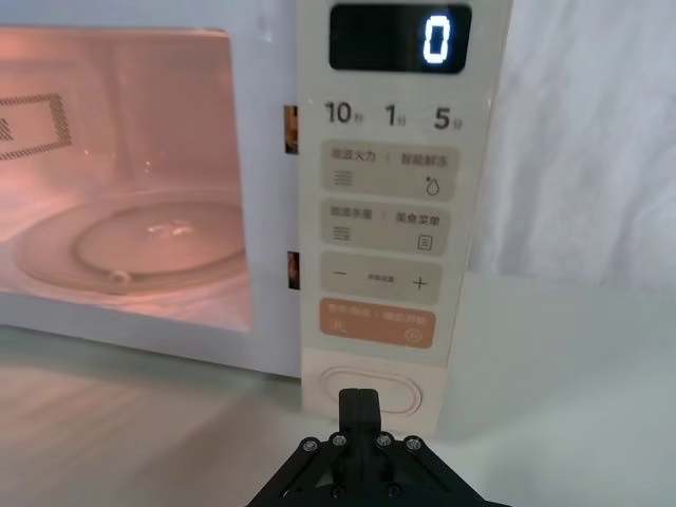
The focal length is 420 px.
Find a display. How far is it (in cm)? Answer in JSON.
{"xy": [399, 37], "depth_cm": 15.5}
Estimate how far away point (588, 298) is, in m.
0.416
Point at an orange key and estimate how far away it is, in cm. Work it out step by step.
Location: (374, 323)
Edge pixels: (319, 315), (433, 331)
Span in the image = √((433 - 319)² + (331 - 315)²) = 115 px
True span ≈ 5.8 cm
Distance = focal length · true span / span in the image = 420 · 5.8 / 115 = 21.2 cm
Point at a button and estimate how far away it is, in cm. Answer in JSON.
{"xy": [398, 395], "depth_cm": 23.0}
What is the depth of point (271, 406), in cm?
27.6
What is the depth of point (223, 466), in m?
0.235
